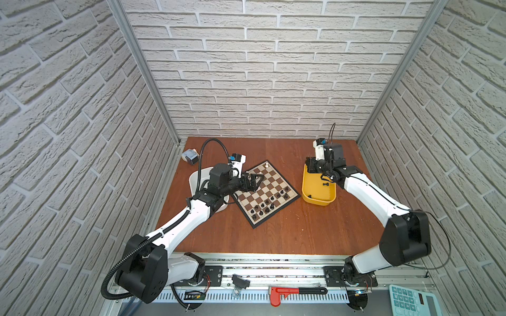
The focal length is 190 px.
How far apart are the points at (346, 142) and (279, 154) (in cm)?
46.5
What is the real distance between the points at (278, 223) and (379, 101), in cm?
85.2
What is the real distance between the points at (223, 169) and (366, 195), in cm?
44.2
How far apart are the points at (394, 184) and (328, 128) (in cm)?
47.9
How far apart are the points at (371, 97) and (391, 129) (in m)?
0.206
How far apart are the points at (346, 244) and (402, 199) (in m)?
0.351
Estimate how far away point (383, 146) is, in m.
1.054
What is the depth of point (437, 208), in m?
0.724
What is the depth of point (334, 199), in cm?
91.5
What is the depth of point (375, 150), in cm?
113.2
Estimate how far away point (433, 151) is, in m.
0.743
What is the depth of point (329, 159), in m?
0.699
